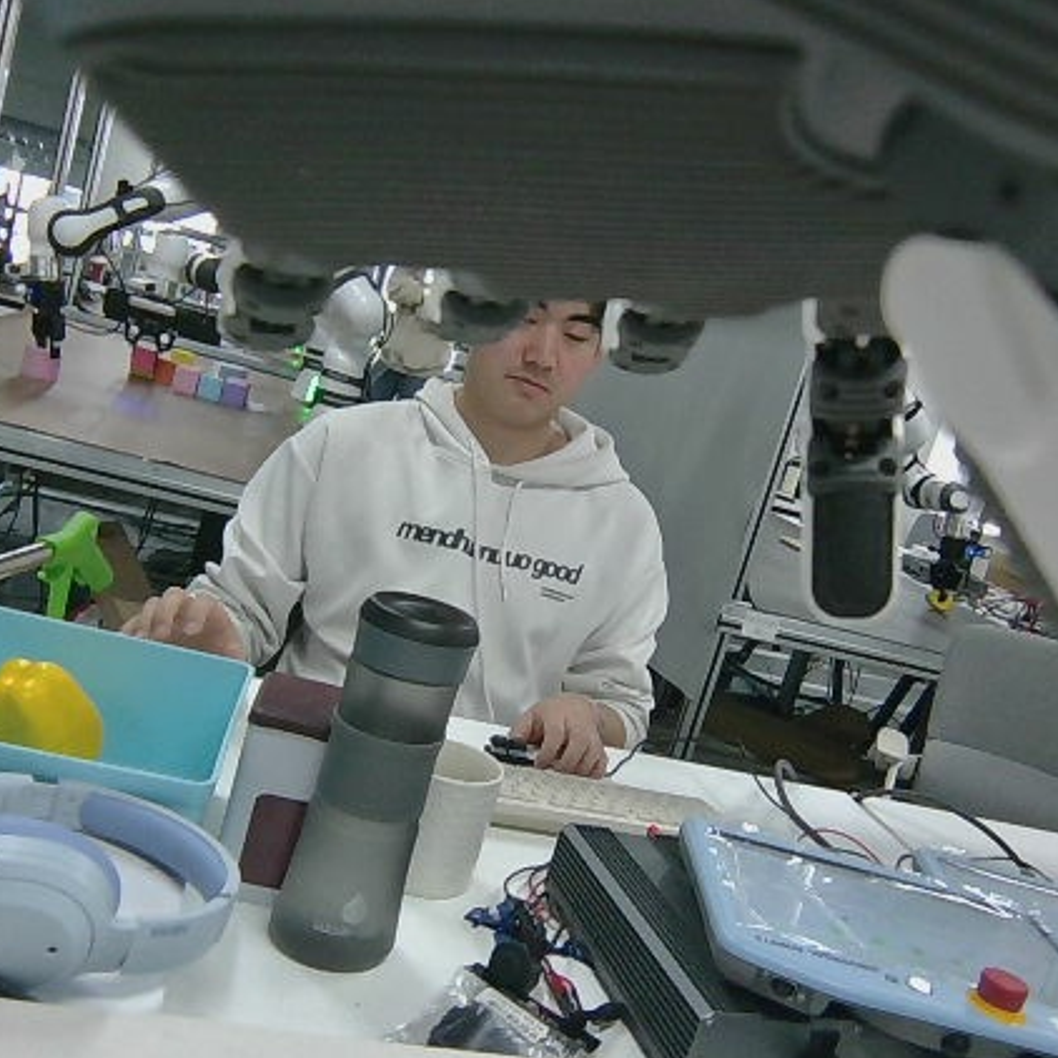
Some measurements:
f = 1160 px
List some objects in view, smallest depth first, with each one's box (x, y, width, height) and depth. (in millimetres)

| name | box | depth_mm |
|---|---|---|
| gray water bottle | [268, 592, 211, 378] | 717 |
| white mug | [406, 742, 98, 158] | 833 |
| white keyboard | [494, 765, 223, 70] | 1021 |

